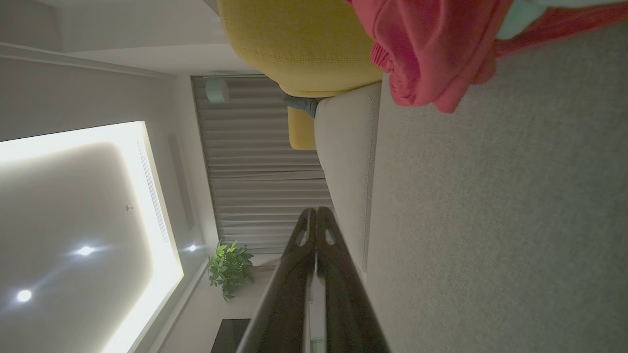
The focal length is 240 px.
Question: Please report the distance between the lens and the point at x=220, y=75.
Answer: 321.6 centimeters

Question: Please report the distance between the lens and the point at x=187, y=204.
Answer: 383.3 centimeters

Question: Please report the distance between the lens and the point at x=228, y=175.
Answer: 389.5 centimeters

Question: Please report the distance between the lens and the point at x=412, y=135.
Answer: 24.7 centimeters

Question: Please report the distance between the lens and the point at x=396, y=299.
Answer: 30.1 centimeters

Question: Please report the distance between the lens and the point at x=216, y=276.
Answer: 355.7 centimeters

